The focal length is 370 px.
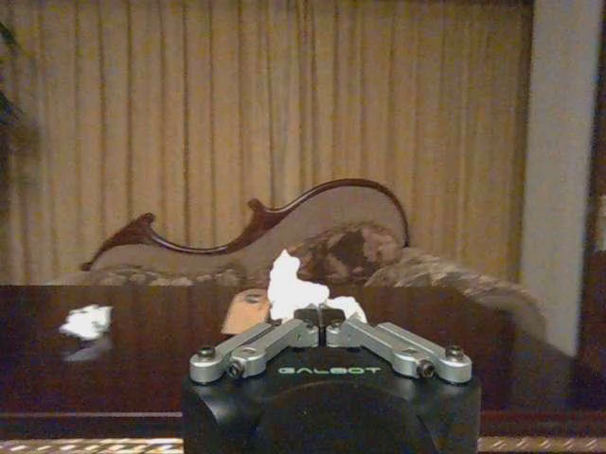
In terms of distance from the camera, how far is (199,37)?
2.342 metres

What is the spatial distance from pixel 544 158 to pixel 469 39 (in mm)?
1022

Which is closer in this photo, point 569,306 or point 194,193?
point 569,306

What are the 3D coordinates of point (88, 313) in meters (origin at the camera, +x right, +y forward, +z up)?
(-0.284, 0.497, -0.114)

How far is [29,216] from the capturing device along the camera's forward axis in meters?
2.387

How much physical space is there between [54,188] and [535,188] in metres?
2.910

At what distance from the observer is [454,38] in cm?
241.5

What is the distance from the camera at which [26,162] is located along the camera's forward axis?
235.4 cm

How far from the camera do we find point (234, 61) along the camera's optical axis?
7.739 feet

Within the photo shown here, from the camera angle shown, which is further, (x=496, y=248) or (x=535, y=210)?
(x=496, y=248)

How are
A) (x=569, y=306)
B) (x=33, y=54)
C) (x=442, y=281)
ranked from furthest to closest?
(x=33, y=54) → (x=569, y=306) → (x=442, y=281)

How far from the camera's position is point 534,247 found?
6.625 ft

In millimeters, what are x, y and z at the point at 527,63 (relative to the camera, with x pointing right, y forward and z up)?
(1509, 2416, 1094)

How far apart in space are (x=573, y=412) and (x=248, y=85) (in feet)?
7.799

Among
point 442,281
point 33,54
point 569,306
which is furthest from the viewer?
point 33,54

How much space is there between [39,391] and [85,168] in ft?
7.803

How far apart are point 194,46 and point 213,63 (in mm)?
159

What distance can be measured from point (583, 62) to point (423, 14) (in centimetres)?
108.6

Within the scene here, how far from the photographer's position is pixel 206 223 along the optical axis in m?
2.460

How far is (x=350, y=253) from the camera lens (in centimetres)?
166.3

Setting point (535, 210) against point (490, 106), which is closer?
point (535, 210)

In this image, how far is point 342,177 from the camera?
8.020 feet

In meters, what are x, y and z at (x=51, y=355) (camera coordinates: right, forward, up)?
(-0.296, 0.439, -0.151)
